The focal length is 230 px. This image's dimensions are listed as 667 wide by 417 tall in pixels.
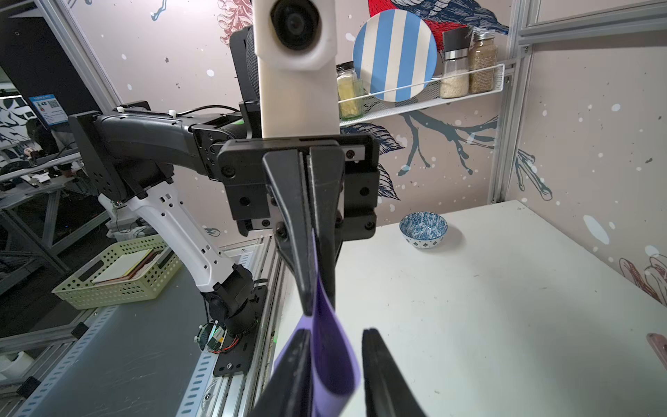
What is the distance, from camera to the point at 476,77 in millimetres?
536

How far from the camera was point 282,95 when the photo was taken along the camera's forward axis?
0.14 metres

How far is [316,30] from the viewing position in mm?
110

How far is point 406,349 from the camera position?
426mm

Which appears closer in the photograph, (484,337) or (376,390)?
(376,390)

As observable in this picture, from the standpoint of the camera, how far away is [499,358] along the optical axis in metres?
0.39

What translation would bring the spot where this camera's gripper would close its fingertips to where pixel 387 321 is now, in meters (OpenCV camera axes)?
(0.108, 0.168, 0.383)

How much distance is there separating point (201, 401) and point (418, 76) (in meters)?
0.77

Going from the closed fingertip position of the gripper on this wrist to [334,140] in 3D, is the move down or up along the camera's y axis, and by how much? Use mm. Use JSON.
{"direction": "up", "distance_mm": 91}

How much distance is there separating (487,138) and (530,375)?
57.6 centimetres

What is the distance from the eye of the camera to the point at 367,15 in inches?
21.89

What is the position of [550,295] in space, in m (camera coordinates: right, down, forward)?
(0.422, 0.163, 0.456)

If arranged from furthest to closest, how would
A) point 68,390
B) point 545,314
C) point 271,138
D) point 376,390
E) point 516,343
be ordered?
point 68,390
point 545,314
point 516,343
point 271,138
point 376,390

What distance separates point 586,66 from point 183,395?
99.0cm

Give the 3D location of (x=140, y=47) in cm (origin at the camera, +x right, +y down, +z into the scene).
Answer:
(-45.6, -34.8, 54.9)

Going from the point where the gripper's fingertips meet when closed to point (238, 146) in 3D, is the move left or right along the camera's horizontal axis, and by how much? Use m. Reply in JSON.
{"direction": "left", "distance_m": 0.056}

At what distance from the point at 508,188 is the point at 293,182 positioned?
2.802 ft

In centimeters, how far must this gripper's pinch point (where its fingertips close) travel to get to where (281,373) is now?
3.1

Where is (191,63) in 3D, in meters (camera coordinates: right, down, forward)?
(-0.352, -0.327, 0.574)

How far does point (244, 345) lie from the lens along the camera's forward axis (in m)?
0.49

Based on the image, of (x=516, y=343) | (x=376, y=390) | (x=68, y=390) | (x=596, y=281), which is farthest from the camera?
(x=68, y=390)

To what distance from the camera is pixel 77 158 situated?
1.136 ft

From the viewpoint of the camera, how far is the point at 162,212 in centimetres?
38.0

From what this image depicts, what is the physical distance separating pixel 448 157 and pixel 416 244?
301 mm

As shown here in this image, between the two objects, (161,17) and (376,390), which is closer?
(376,390)

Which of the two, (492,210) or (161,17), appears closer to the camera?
(161,17)

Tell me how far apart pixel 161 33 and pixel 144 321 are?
0.66 meters
